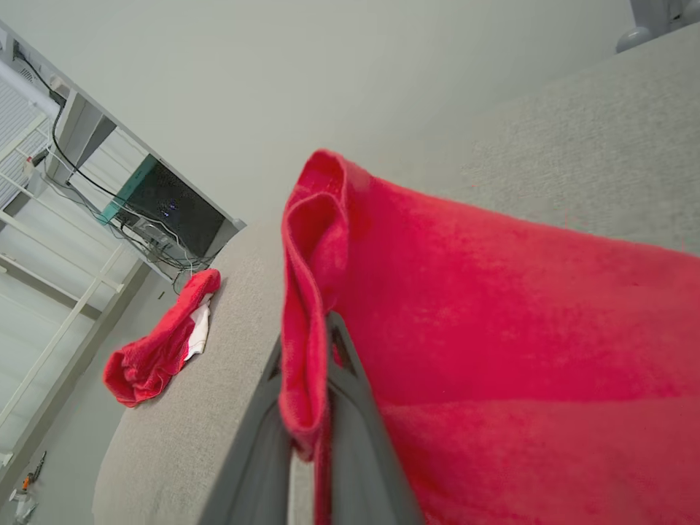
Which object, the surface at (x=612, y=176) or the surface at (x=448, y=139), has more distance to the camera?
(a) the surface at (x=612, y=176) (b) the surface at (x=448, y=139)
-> b
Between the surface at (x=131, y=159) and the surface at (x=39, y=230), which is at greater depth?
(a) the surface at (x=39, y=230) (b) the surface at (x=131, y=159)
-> b
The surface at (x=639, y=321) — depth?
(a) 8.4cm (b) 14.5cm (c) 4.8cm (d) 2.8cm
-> b
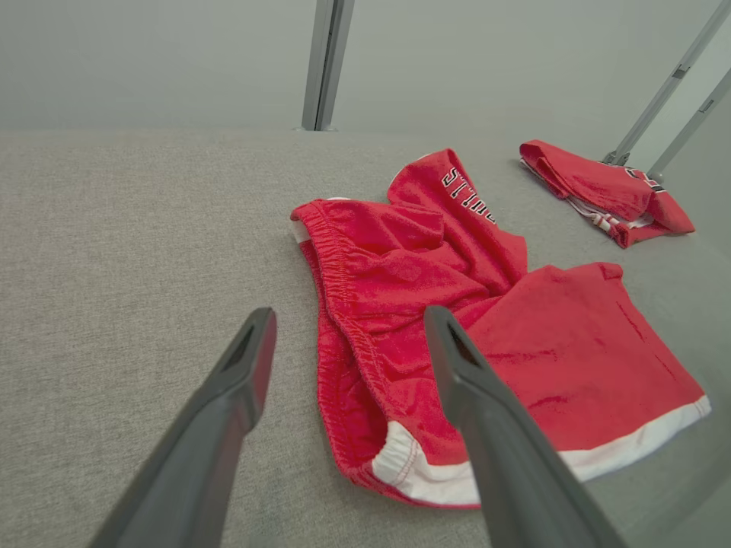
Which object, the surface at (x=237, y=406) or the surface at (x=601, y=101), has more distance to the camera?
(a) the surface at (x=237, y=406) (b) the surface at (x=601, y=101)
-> b
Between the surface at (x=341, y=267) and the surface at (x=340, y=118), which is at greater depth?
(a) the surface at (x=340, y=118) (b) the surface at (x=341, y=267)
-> a
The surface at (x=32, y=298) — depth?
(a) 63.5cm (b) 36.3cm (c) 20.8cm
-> c
